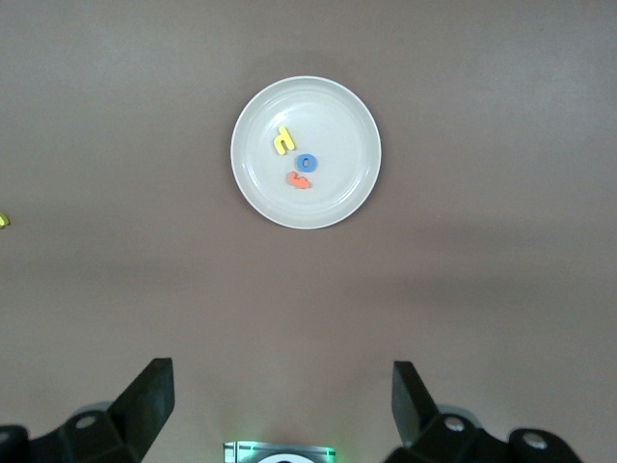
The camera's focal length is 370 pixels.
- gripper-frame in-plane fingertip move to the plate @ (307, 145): 1 cm right, then 14 cm up
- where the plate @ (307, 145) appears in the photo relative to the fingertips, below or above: above
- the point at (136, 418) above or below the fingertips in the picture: below
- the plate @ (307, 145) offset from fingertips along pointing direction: 36 cm
